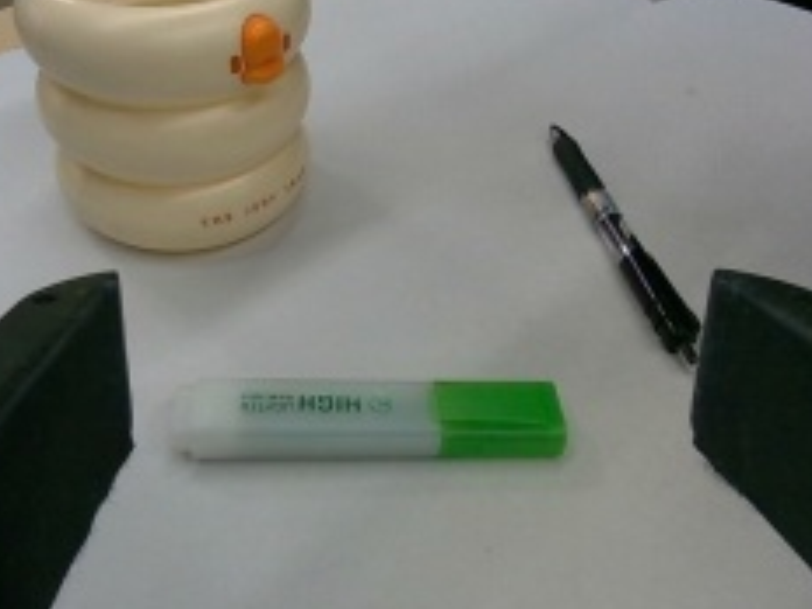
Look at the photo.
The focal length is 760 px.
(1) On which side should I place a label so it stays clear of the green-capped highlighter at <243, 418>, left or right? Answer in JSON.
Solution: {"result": "right"}
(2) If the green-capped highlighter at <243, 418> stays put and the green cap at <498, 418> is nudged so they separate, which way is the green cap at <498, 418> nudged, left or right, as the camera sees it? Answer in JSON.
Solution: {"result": "right"}
